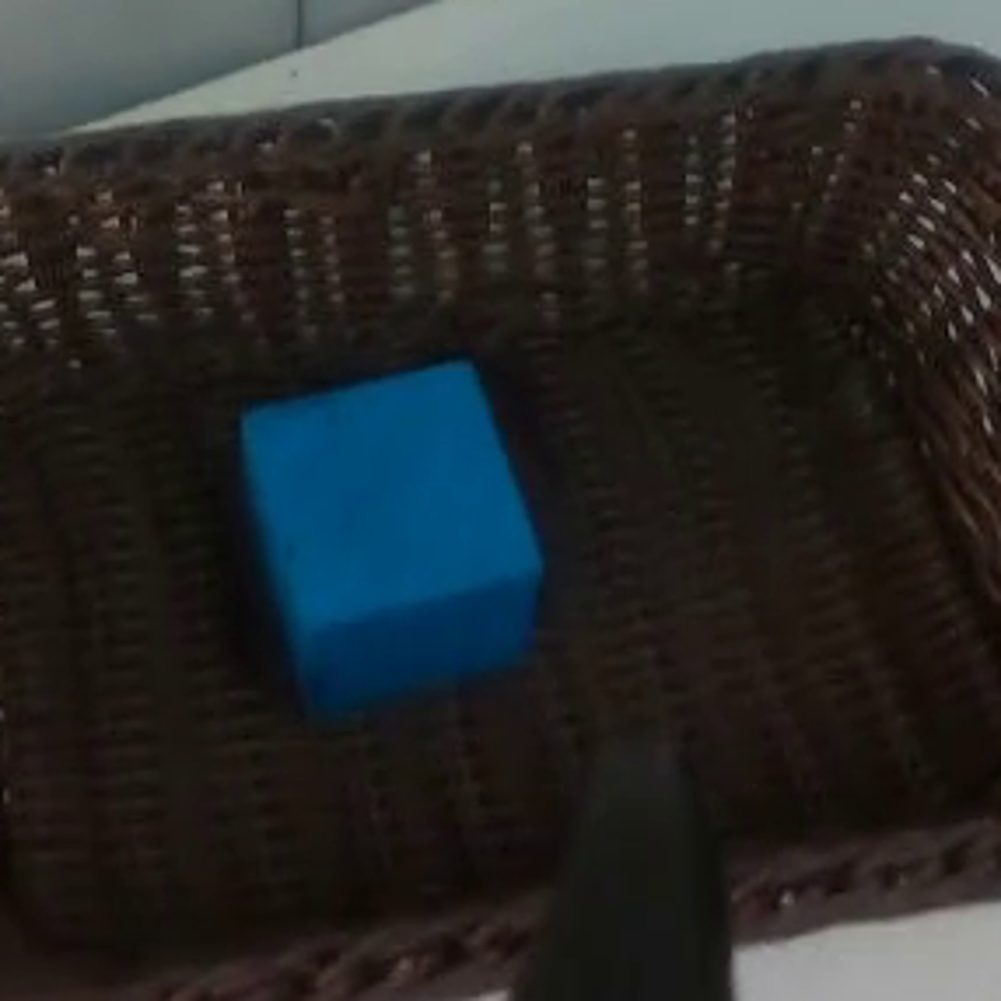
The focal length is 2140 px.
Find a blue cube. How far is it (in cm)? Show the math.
Location: (386, 502)
Endpoints: (355, 385), (434, 686)
Size in pixels = √((434 − 355)² + (686 − 385)²) = 311 px
Real size ≈ 6.7 cm
Distance from the camera = focal length × real size / size in pixels = 2140 × 6.7 / 311 = 46.1 cm
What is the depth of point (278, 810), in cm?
44.6
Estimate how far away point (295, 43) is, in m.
0.62
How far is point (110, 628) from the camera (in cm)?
46.4
